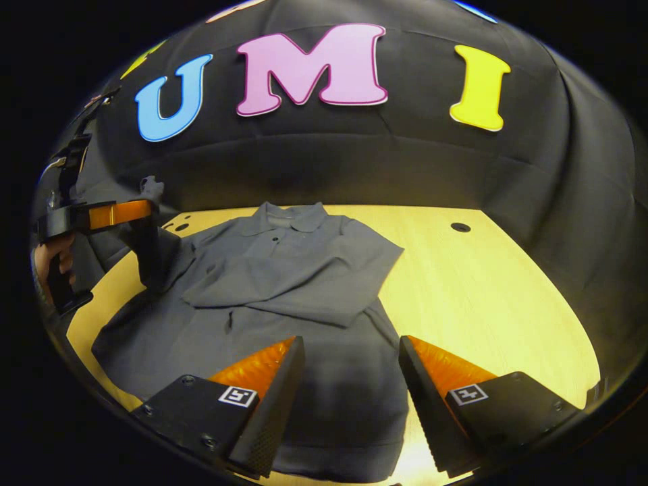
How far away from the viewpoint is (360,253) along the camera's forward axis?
350 mm

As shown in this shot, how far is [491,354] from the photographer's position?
0.176 m

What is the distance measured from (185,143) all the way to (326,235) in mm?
534

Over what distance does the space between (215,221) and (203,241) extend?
6.30 inches

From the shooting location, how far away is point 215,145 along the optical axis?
49.9 centimetres

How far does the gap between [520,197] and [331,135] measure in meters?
0.601

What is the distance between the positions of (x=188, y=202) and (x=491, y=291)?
909 millimetres

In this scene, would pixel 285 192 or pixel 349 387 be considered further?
pixel 285 192

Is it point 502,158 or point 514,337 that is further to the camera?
point 502,158

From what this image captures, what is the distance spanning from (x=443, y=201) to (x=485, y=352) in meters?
0.507

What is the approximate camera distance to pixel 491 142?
0.387 m

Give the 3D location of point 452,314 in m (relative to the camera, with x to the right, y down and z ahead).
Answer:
(0.176, 0.114, 0.248)

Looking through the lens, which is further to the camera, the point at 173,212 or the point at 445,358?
the point at 173,212

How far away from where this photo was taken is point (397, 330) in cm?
24.3

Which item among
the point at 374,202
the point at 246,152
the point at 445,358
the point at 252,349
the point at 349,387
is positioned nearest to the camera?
the point at 445,358

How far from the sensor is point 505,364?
15.3 centimetres

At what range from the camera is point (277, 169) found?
0.557 metres

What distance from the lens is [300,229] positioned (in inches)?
20.27

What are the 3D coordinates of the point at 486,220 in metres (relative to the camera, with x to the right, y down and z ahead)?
(0.457, -0.078, 0.489)

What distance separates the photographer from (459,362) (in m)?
0.085

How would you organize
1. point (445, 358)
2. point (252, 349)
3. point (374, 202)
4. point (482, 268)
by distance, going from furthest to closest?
point (374, 202), point (482, 268), point (252, 349), point (445, 358)

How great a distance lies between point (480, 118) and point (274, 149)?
54.2 cm

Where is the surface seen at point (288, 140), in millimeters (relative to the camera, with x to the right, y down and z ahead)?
(-95, -292, 485)
